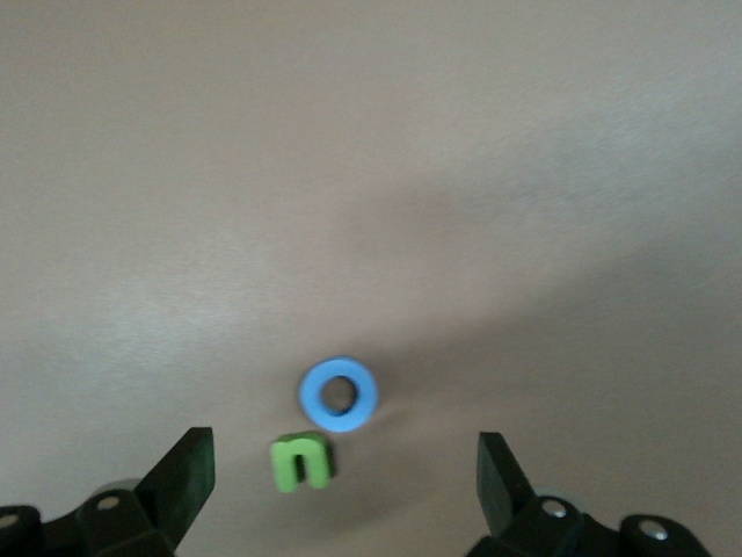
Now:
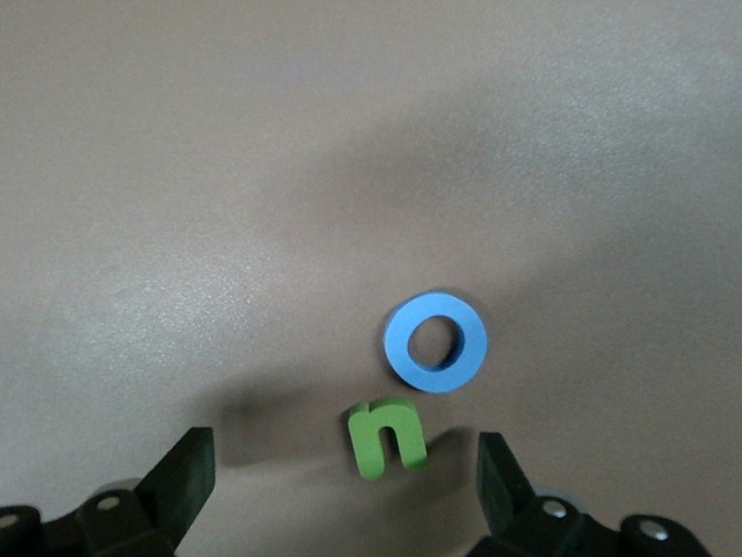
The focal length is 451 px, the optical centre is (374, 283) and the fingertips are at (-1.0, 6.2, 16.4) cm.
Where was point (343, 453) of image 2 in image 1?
[264, 473]
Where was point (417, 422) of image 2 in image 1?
[323, 453]
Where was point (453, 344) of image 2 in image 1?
[354, 397]
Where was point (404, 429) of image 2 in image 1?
[312, 457]
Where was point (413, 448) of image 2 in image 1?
[319, 472]
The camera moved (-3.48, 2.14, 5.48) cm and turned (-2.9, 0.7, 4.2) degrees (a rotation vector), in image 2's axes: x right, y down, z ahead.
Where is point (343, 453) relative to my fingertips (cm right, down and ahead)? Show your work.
In image 1: (264, 473)
Lens distortion: small
Without the rotation = (264, 473) rotated by (2.9, -0.7, -4.2) degrees = (274, 455)
Disparity in x = 274 - 343 = -69 px
Pixels from centre = 274 - 374 = -100 px
Depth = (focal length · move right - pixels from centre · move ahead) / disparity = (451 · (-3.48) - (-100) · 5.48) / (-69) = (-1569.48 - (-548)) / (-69) = -1021.48 / (-69) = 14.8 cm
Right of the camera = (x - centre x) · depth / focal length = (343 - 374) · 14.8 / 451 = -1.0 cm
Down from the camera = (y - centre y) · depth / focal length = (453 - 283) · 14.8 / 451 = 5.6 cm
From the fingertips = (right, down, depth) - fingertips = (-1.0, 5.6, 14.8) - (-1.0, 6.2, 16.4) = (0.0, -0.6, -1.6) cm
Between the fingers? yes
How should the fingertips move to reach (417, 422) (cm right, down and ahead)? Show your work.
In image 1: (323, 453)
Lens distortion: small
Without the rotation = (323, 453) rotated by (2.9, -0.7, -4.2) degrees = (330, 431)
Disparity in x = 330 - 417 = -87 px
Pixels from centre = 330 - 374 = -44 px
Depth = (focal length · move right - pixels from centre · move ahead) / disparity = (451 · (-3.48) - (-44) · 5.48) / (-87) = (-1569.48 - (-241.12)) / (-87) = -1328.36 / (-87) = 15.3 cm
Right of the camera = (x - centre x) · depth / focal length = (417 - 374) · 15.3 / 451 = 1.5 cm
Down from the camera = (y - centre y) · depth / focal length = (422 - 283) · 15.3 / 451 = 4.7 cm
From the fingertips = (right, down, depth) - fingertips = (1.5, 4.7, 15.3) - (-1.0, 6.2, 16.4) = (2.5, -1.5, -1.1) cm
Between the fingers? maybe
